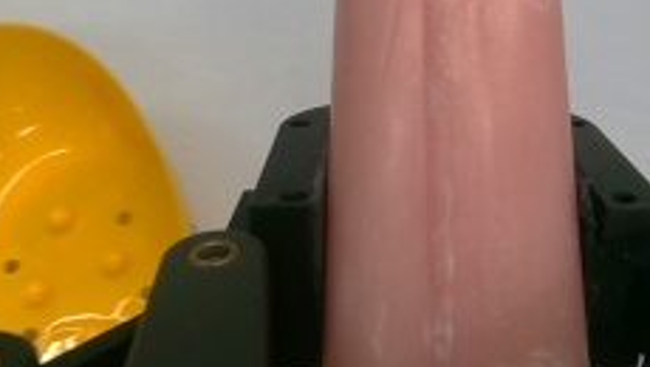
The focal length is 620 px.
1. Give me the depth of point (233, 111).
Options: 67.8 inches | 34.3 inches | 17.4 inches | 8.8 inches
8.8 inches
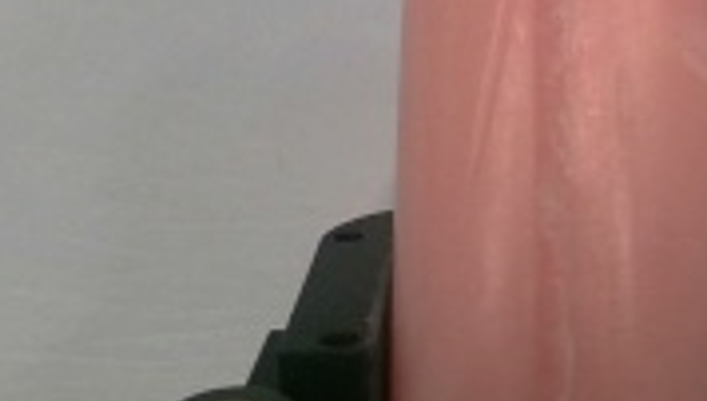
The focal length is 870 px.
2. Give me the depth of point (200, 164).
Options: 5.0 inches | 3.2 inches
5.0 inches
